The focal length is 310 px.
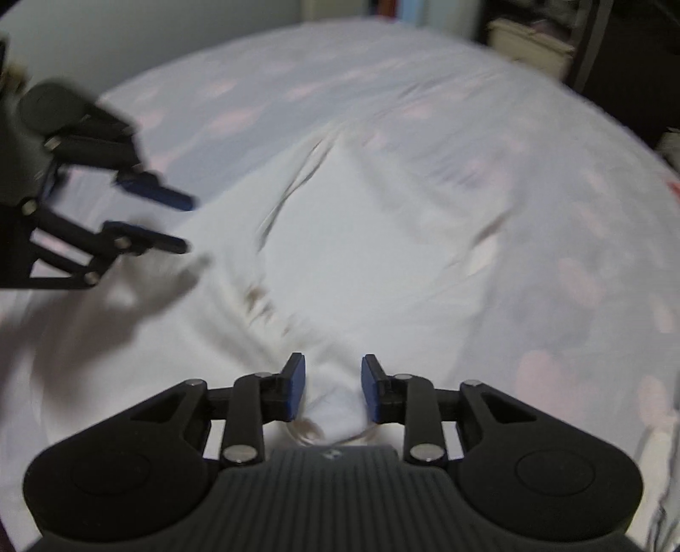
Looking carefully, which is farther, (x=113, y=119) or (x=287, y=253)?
(x=287, y=253)

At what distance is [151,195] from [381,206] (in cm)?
22.8

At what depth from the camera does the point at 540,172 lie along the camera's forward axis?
0.41 metres

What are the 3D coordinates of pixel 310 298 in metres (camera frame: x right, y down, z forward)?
(-0.020, 0.010, 0.263)

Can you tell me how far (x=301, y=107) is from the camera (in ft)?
1.47

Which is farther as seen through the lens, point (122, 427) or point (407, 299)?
point (407, 299)

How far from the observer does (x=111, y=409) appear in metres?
0.19

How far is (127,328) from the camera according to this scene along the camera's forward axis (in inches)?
9.23

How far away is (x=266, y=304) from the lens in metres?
0.26

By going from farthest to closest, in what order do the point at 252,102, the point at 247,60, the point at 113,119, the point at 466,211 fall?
the point at 247,60, the point at 252,102, the point at 466,211, the point at 113,119

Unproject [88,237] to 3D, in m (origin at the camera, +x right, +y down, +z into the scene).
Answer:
(-0.131, -0.026, 0.131)

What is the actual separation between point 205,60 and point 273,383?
0.91 metres

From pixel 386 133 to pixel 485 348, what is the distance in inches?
12.71

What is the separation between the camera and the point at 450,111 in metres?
0.48

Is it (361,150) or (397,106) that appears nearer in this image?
(361,150)

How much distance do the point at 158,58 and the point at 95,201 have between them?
1.51m

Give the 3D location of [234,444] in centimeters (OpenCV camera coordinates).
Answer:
(-2.1, 3.4, 5.9)

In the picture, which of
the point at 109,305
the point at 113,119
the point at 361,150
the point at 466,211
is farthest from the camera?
the point at 361,150

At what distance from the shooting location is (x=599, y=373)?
0.754 feet

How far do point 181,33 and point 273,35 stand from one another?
89.3 cm

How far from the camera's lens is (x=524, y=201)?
0.36m

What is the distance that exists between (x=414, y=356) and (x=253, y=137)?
346mm

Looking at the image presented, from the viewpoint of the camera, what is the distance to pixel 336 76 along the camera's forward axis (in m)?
0.55
